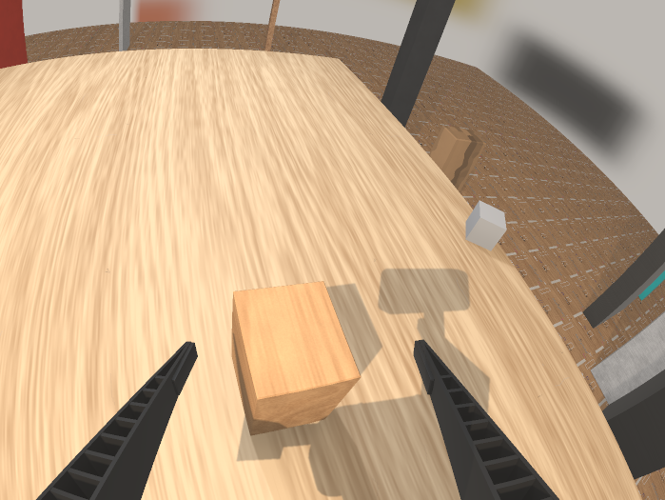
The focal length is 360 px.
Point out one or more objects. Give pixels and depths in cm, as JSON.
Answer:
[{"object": "block", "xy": [289, 355], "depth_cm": 15.4}]

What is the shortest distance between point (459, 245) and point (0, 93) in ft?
2.414

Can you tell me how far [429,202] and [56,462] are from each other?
42.4cm

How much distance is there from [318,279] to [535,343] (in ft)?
0.709

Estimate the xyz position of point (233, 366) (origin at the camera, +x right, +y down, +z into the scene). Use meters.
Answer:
(-0.065, 0.076, 0.218)

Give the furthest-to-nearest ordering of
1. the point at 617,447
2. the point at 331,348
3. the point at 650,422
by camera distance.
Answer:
the point at 650,422 > the point at 617,447 > the point at 331,348

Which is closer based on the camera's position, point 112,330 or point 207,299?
point 112,330

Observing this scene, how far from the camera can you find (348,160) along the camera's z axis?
0.420 meters

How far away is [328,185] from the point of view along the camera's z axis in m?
0.375

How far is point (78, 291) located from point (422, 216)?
0.339 meters

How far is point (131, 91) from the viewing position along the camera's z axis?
428 mm

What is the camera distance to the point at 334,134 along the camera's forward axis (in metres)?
0.457

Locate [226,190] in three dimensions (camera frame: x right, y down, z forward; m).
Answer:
(-0.102, -0.057, 0.330)

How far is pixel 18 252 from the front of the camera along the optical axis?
0.218 metres

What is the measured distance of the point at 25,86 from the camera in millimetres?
393

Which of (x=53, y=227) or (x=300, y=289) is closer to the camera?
(x=300, y=289)

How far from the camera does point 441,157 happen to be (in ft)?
4.410

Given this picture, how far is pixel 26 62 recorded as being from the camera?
1.190m
